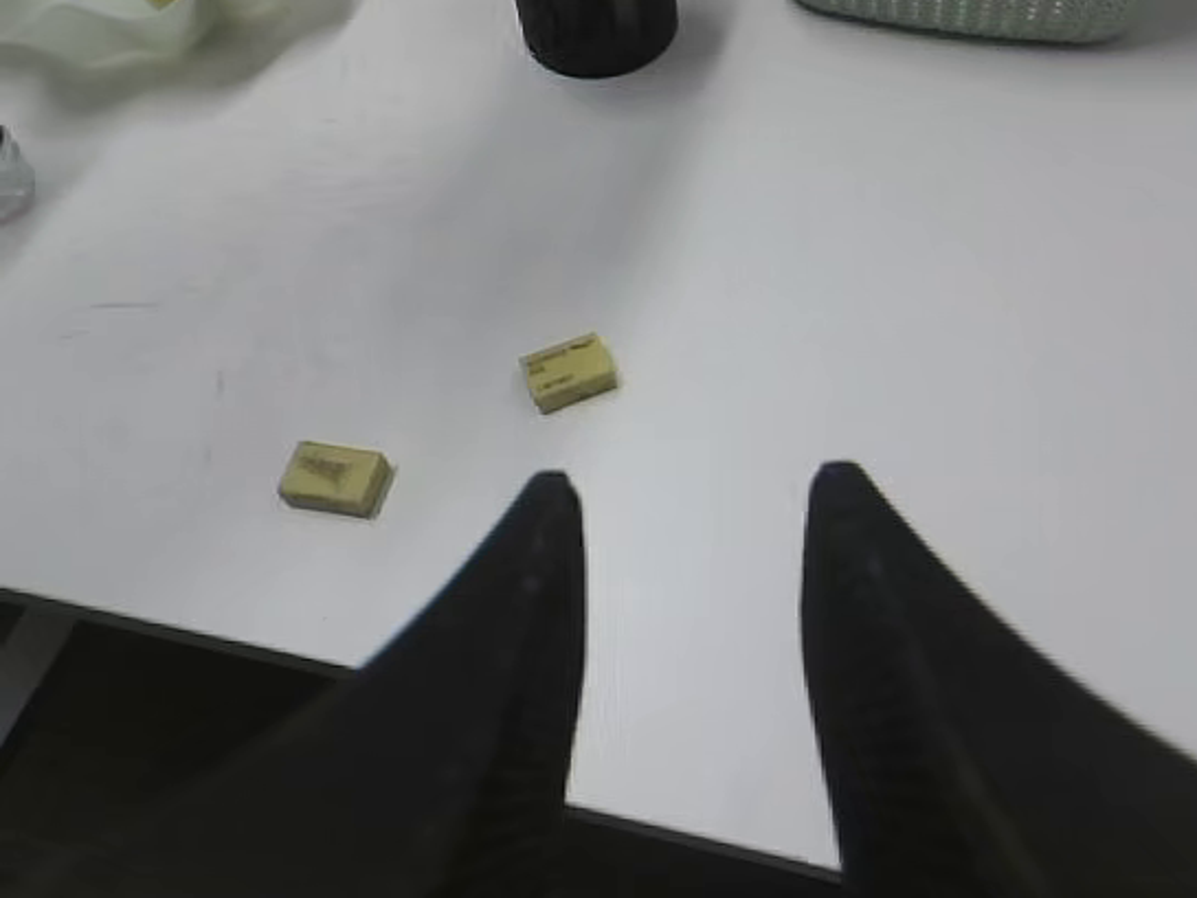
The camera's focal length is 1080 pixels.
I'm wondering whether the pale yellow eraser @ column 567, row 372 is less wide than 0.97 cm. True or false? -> false
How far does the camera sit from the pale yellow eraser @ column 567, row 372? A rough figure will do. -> 0.39 m
